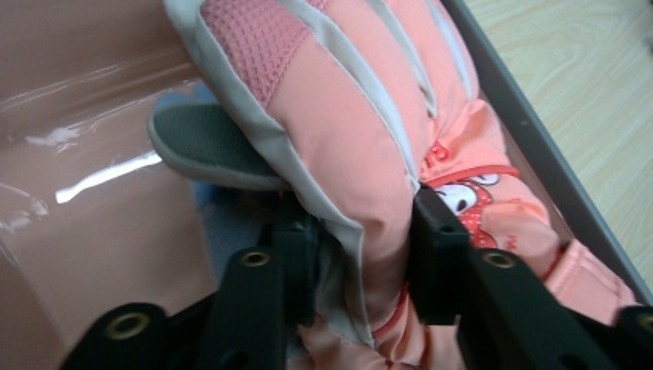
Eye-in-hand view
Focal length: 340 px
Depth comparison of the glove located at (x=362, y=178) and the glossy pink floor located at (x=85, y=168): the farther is the glossy pink floor.
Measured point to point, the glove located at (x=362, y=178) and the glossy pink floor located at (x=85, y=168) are 0.140 metres apart.
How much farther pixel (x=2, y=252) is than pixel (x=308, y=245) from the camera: 0.058 metres.
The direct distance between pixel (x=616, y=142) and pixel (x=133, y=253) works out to 0.396 metres.
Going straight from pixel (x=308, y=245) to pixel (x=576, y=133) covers 0.314 metres.
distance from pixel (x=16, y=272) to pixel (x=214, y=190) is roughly 0.084 metres
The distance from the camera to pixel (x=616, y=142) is 0.307 metres.
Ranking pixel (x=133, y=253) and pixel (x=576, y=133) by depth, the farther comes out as pixel (x=576, y=133).
